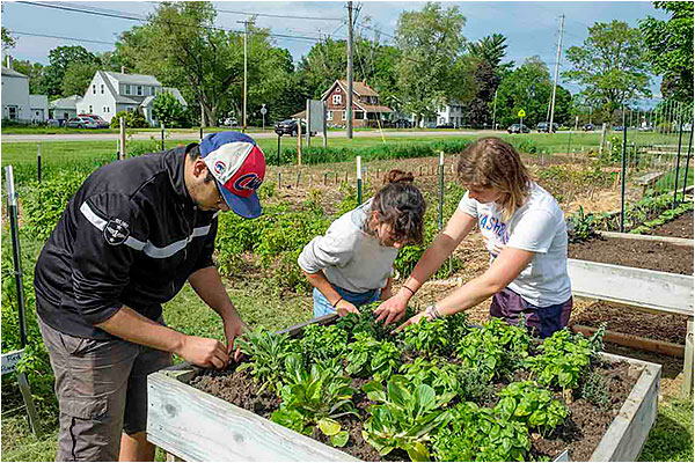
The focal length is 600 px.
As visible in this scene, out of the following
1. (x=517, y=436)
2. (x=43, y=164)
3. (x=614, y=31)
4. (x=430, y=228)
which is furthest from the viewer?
(x=614, y=31)

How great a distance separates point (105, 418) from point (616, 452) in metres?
1.82

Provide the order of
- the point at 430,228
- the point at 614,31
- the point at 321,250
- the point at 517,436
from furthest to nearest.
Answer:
the point at 614,31 > the point at 430,228 > the point at 321,250 > the point at 517,436

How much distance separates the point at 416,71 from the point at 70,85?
42.0 metres

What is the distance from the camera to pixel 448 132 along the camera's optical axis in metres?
49.7

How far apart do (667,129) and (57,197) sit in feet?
37.1

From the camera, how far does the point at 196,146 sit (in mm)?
2201

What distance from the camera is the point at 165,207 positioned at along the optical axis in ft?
6.84

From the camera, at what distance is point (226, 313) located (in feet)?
8.66

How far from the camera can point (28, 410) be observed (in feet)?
11.0

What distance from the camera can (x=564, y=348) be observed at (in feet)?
7.69

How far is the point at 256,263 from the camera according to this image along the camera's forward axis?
7.07m

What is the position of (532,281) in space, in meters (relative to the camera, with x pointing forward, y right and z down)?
(2.90, 0.89, 0.24)

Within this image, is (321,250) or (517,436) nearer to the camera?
(517,436)

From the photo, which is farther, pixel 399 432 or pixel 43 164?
pixel 43 164

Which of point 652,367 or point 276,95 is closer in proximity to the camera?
point 652,367

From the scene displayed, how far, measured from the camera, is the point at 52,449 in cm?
331

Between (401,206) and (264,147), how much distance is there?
19864 mm

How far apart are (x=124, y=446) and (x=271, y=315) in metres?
2.90

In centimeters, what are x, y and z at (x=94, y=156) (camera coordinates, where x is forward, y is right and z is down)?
(1455, -612, -181)

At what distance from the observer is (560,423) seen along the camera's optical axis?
2.02 metres

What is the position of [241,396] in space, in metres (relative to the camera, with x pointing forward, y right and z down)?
(2.16, -0.38, 0.59)

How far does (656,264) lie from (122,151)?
24.8ft
